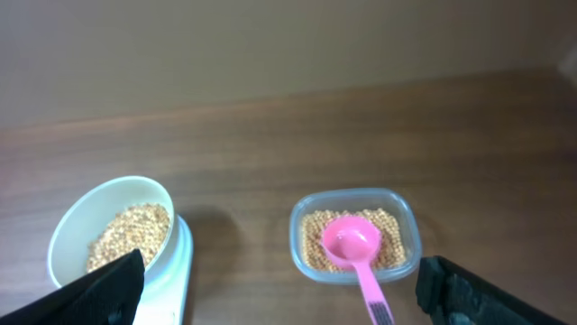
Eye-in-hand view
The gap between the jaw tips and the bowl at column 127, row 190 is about 43 cm.
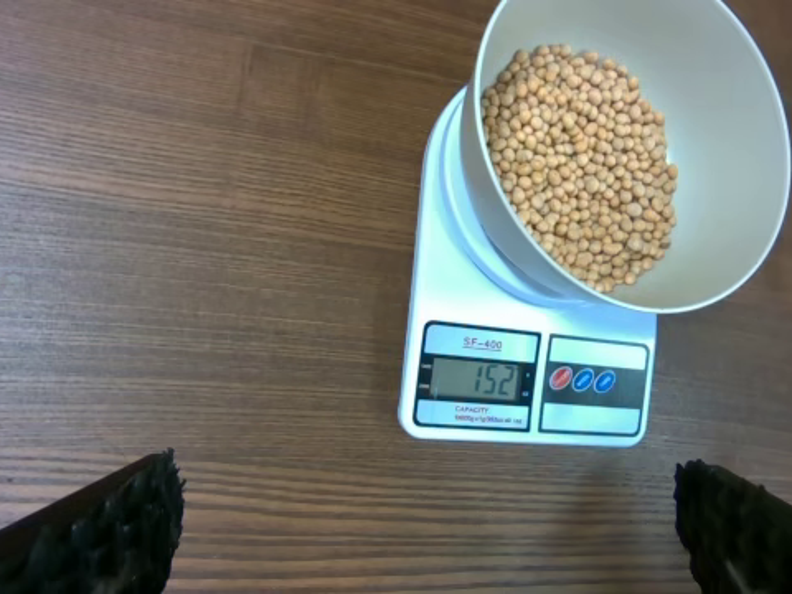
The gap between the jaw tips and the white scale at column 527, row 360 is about 21 cm.
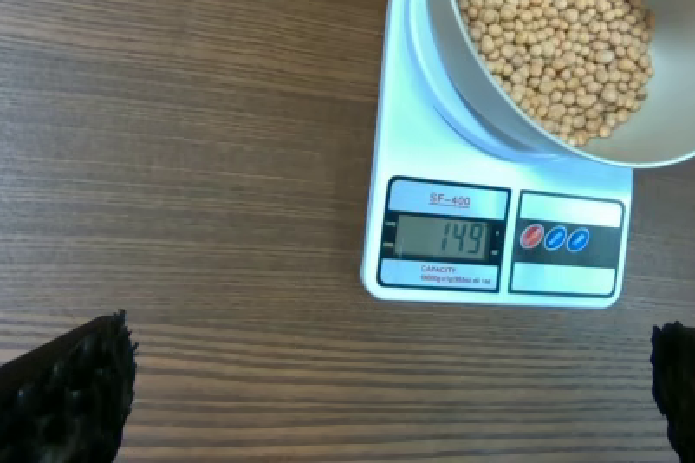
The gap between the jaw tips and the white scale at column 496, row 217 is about 21 cm.
